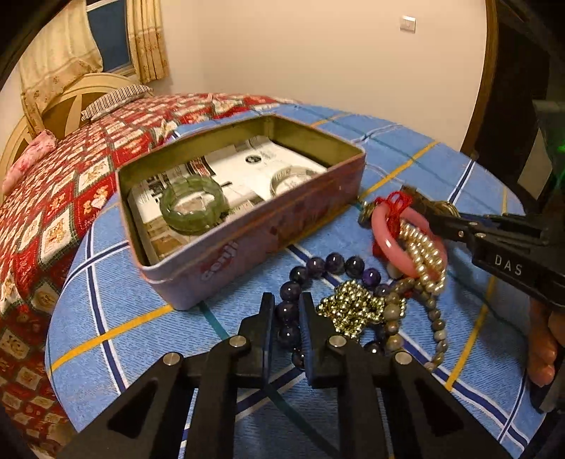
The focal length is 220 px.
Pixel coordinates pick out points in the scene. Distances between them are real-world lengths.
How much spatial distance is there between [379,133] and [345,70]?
1.124m

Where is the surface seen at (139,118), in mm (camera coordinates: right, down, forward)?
(-530, -456, 562)

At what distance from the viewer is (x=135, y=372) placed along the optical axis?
0.090 metres

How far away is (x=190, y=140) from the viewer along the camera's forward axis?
0.201m

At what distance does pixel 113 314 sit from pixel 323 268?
15.5 cm

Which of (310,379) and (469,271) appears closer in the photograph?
(310,379)

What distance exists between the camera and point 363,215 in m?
0.177

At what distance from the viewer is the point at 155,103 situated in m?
0.729

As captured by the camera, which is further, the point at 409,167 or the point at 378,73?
the point at 378,73

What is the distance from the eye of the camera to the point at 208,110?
1.262ft

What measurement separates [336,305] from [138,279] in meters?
0.142

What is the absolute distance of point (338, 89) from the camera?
43.36 inches

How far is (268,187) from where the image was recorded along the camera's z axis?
209 mm

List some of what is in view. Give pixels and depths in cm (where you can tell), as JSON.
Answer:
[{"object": "purple bead bracelet", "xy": [334, 263]}, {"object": "grey bead bracelet", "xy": [436, 321]}, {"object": "open pink tin", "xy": [247, 243], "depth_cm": 13.0}, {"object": "pearl strand", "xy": [423, 254]}, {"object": "gold bead chain", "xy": [353, 307]}, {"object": "pink bangle", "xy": [384, 243]}]

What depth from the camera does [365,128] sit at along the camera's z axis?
31.1 centimetres

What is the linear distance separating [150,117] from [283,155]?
23.61 inches

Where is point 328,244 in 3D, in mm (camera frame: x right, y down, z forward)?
(34, 1, 164)
